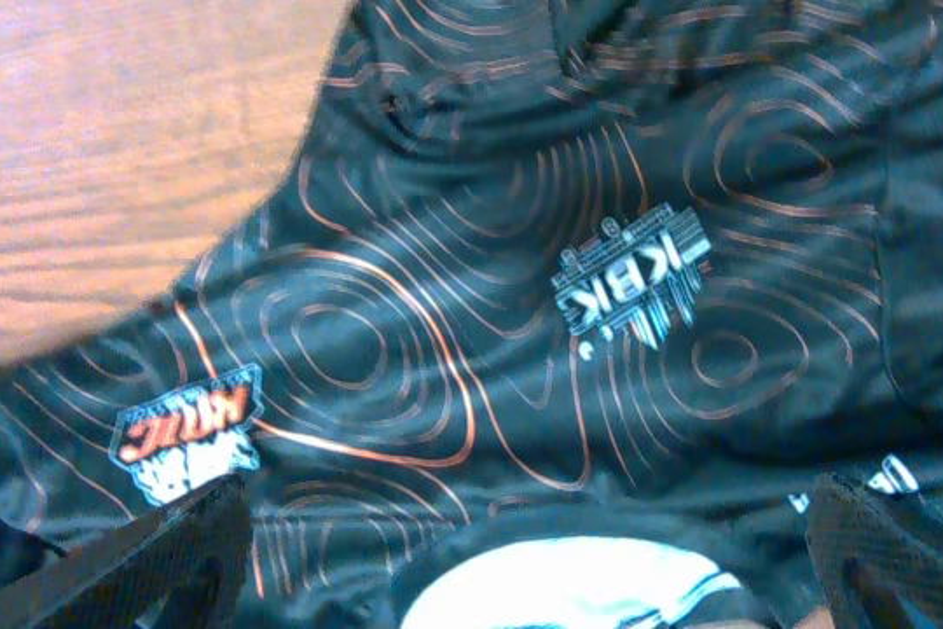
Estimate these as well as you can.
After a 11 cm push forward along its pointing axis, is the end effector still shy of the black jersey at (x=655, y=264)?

yes

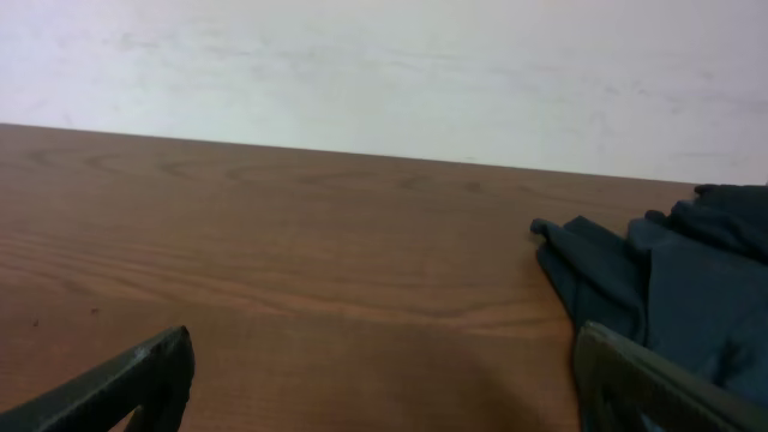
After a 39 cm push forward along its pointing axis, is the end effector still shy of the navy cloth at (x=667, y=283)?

no

